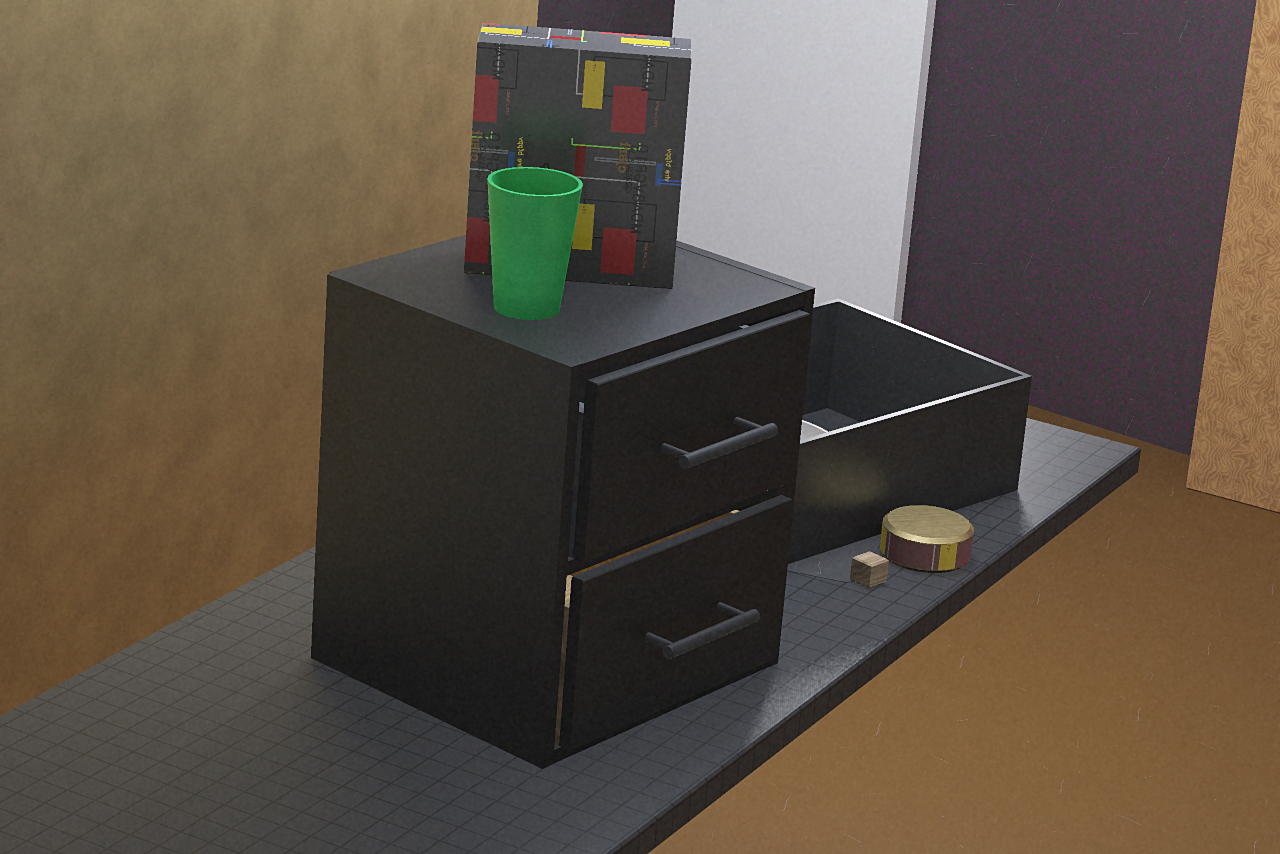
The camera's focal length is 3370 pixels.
[request] The box at (589, 135) is how far from the camera? Measure in m. Roughly is fine. Number only.
[reply] 2.7
[request] The block at (869, 569) or the cup at (531, 238), which one's closer?
[reply] cup
[request] The box at (589, 135) is how far from the can at (926, 539)? Measure in m. Roughly is fine. Number only.
[reply] 0.6
[request] For this image, determine the depth of the can at (926, 539). Measure in m. Roughly is fine. Number only.
[reply] 3.1
[request] Give the depth of pixel (353, 626) relative to the camera. Measure in m. Roughly is fine. Number only.
[reply] 2.8
[request] Please estimate how far the cup at (531, 238) lies from the block at (869, 569). Measure in m. Roughly is fine. Number only.
[reply] 0.6
[request] Estimate depth: pixel (308, 514). Measure in m. Roughly is fine. Number only.
[reply] 3.5
[request] Which is the more distant of pixel (313, 514) and pixel (791, 93)?
[reply] pixel (791, 93)
